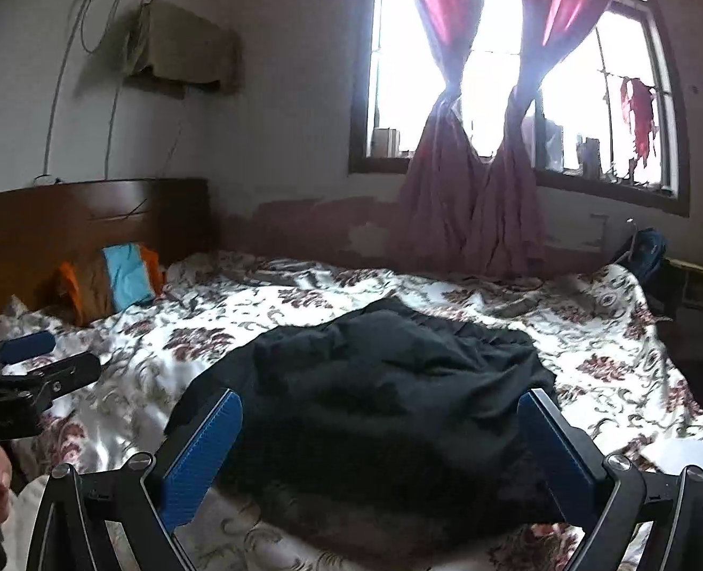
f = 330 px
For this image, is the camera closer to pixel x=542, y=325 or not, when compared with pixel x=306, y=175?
Yep.

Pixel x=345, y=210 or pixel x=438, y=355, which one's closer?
Depth-wise, of pixel x=438, y=355 and pixel x=345, y=210, the nearer is pixel x=438, y=355.

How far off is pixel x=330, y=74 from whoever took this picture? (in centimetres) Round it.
The depth at pixel x=330, y=74 is 140 cm.

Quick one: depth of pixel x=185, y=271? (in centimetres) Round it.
As far as I can tell, pixel x=185, y=271 is 133 cm from the camera.

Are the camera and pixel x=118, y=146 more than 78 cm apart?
Yep.

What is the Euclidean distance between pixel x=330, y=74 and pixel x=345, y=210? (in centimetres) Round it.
From pixel x=330, y=74 to pixel x=345, y=210 it is 72 cm.

